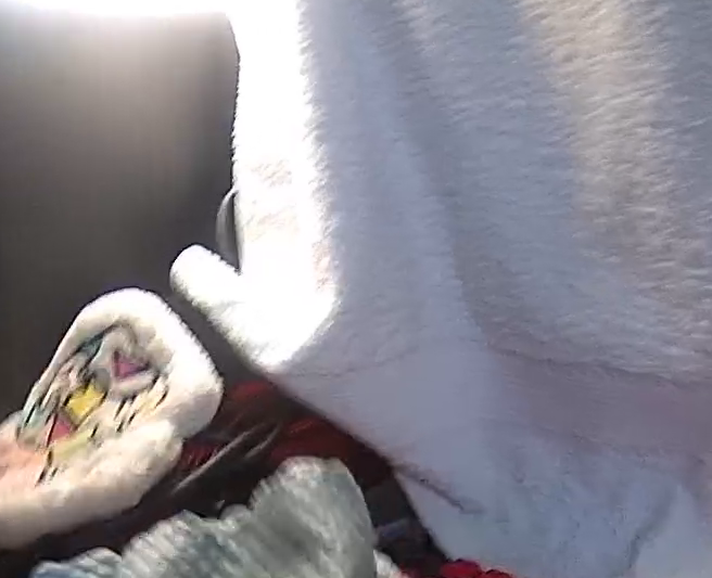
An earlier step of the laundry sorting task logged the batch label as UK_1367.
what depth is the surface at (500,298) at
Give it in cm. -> 34.1 cm
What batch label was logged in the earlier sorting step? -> UK_1367
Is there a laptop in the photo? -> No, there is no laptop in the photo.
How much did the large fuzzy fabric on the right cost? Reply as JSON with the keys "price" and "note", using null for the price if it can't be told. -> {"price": null, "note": "The price can't be told from the photo."}
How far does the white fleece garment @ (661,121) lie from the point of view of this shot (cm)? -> 27.1 cm
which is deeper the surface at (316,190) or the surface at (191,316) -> The surface at (191,316)
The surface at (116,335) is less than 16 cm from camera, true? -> No
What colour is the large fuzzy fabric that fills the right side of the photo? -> White
